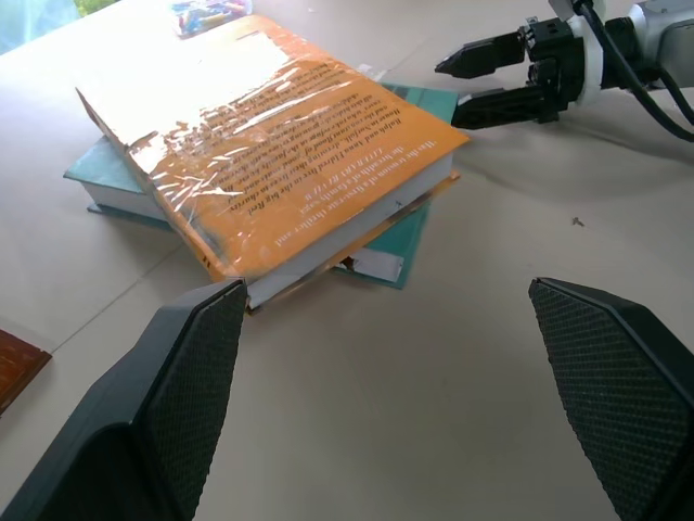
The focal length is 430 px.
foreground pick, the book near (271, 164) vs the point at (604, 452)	the point at (604, 452)
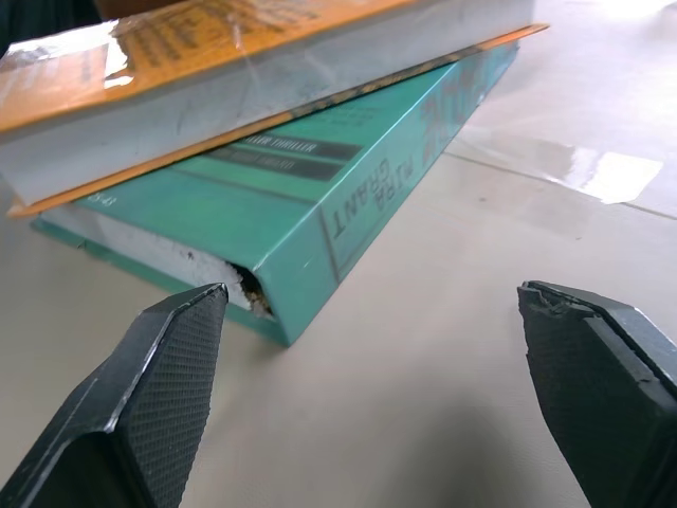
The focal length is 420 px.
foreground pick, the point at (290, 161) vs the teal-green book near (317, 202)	the teal-green book near (317, 202)
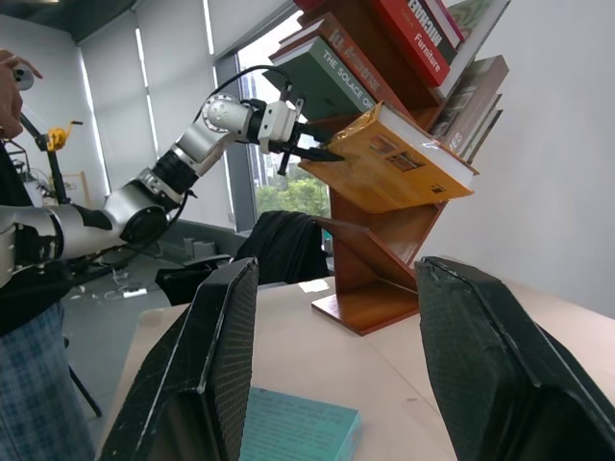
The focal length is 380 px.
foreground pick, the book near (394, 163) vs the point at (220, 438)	the point at (220, 438)
